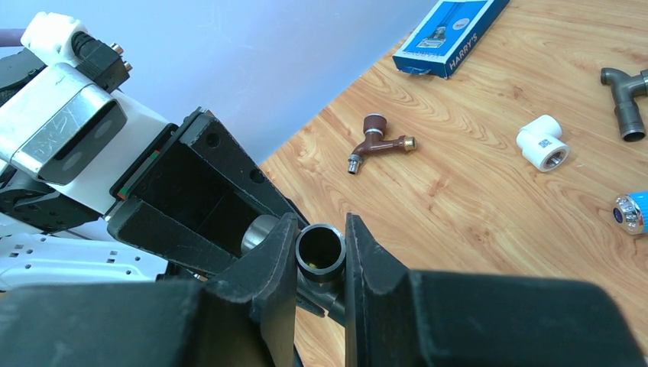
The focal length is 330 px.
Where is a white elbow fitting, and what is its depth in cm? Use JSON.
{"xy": [545, 151], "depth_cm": 36.4}
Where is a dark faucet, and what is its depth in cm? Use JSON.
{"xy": [628, 86], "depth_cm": 37.1}
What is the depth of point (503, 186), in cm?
40.5
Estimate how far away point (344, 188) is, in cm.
54.0
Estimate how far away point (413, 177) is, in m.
0.481
